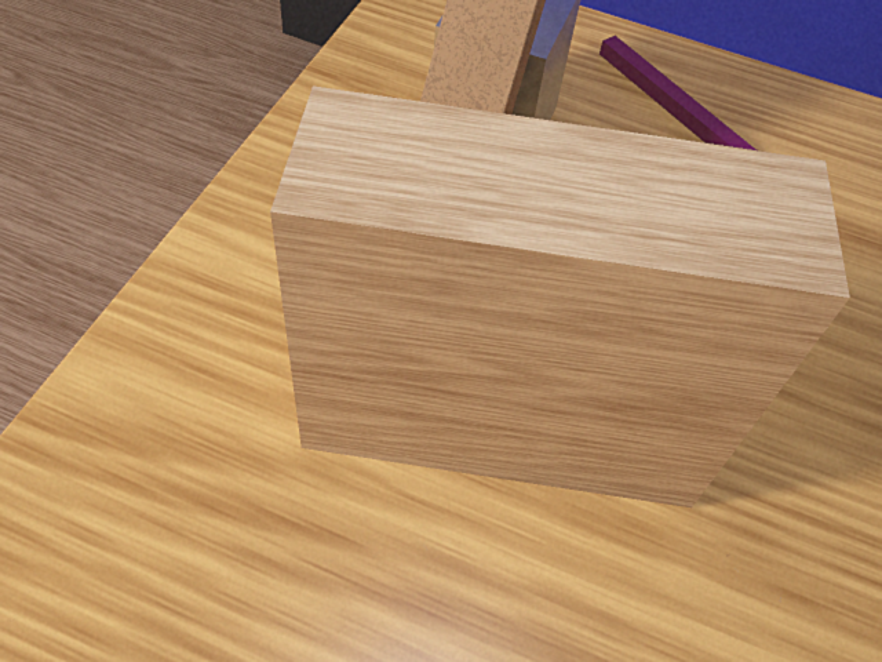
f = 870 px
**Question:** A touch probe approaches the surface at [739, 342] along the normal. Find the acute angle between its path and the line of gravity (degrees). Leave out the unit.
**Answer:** 90

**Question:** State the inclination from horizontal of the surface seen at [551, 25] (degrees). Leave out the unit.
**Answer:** 1

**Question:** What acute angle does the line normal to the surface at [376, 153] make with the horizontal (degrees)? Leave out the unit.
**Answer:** 90

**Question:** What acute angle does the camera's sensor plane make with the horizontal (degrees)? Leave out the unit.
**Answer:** 35

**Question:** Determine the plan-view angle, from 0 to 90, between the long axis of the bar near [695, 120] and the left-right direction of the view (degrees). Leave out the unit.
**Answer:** 54

